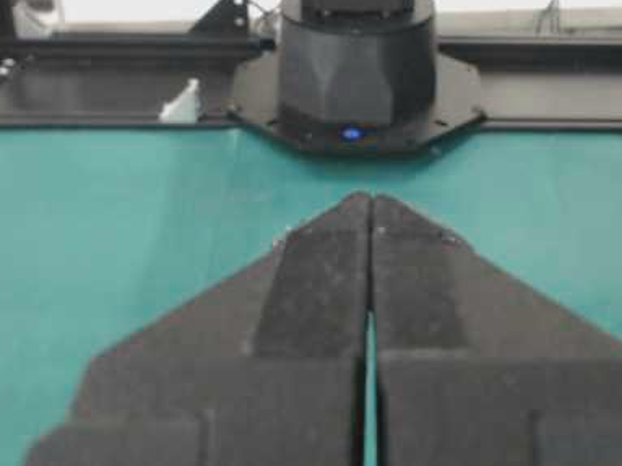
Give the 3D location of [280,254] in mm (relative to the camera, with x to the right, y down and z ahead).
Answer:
(-4, 2, 125)

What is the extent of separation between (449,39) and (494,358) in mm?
860

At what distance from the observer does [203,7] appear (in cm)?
108.0

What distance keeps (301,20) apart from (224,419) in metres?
0.71

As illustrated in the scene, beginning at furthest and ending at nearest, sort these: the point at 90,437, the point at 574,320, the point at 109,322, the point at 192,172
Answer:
1. the point at 192,172
2. the point at 109,322
3. the point at 574,320
4. the point at 90,437

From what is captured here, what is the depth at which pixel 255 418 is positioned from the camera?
0.09m

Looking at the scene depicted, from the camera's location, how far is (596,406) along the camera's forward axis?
8.7 centimetres

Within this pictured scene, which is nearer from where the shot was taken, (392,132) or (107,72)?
(392,132)

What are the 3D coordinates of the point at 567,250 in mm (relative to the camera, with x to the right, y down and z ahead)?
(165, 12, 673)

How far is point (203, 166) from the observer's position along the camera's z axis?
768 mm

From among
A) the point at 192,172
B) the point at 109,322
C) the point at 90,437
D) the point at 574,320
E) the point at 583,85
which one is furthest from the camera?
the point at 583,85

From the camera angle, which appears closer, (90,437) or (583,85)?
(90,437)

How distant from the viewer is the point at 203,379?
92mm

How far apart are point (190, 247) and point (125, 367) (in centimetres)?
58.7

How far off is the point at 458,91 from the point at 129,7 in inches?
15.95

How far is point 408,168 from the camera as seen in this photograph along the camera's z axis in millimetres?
764

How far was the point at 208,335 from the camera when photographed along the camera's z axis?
10.1 centimetres

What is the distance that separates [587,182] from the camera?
74.4 centimetres

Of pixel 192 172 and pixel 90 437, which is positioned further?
pixel 192 172

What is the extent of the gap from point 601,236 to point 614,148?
12.6 centimetres

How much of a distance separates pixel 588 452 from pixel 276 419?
2.5 cm

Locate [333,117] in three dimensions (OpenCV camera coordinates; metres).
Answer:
(0.017, -0.087, 0.794)

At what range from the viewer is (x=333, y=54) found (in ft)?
2.51
